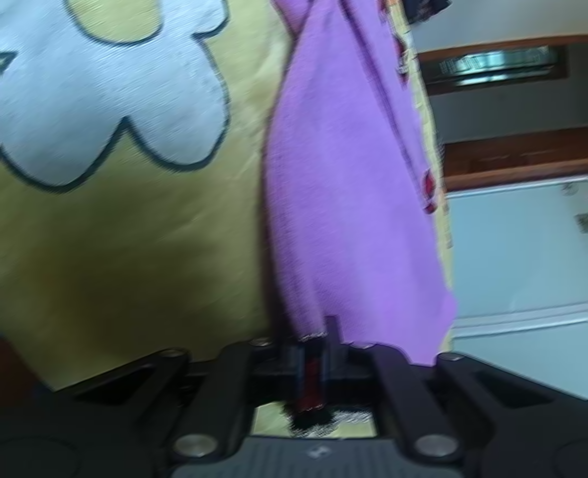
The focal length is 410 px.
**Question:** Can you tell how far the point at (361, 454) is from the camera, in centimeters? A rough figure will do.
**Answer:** 6

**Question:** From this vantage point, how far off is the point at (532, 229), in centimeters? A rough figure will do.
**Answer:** 143

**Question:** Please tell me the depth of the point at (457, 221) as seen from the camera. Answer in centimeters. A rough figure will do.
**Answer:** 164

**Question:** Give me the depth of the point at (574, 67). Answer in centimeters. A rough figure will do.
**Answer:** 235

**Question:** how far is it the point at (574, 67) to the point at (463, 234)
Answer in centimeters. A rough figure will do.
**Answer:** 205

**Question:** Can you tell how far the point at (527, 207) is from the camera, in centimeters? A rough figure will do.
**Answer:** 153

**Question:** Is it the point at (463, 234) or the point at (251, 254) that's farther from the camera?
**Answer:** point at (463, 234)

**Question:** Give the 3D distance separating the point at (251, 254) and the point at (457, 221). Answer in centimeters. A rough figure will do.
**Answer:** 167

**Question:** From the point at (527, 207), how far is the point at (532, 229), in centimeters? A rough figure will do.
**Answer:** 15

